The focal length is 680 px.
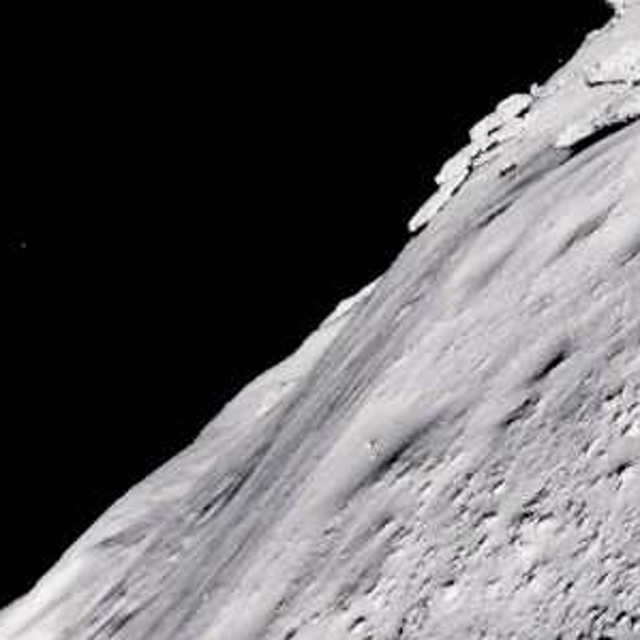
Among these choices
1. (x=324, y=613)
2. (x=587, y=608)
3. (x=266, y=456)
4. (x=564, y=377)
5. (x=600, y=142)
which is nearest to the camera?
(x=587, y=608)

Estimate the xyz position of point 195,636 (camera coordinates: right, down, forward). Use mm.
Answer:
(-920, 2467, 5373)

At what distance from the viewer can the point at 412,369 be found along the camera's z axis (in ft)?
19.4

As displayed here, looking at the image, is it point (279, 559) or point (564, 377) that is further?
point (279, 559)

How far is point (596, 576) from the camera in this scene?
2049 millimetres

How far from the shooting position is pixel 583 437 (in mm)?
2741

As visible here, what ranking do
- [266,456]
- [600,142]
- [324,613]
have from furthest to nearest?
[266,456] > [600,142] > [324,613]

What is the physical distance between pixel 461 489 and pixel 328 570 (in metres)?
1.10

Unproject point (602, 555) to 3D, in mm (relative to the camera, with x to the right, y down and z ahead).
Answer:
(947, 789, 2098)

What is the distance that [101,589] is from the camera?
1684 inches

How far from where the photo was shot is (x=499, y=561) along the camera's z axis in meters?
2.57

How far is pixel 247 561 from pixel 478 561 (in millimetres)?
3507

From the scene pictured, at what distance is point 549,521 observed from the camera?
8.20ft

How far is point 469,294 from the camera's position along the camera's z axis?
6.29 metres

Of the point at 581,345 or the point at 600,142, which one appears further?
the point at 600,142

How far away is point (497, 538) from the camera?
2714mm

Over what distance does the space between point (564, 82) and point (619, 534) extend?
95.9ft

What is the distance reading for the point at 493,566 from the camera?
8.49 ft

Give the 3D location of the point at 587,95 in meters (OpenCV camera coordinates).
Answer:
(8.78, -7.27, 21.76)

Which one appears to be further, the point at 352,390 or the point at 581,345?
the point at 352,390

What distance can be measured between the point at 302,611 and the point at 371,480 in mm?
1001

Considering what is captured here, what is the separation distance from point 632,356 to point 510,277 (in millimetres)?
2925

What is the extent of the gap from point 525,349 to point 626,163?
2.54 metres
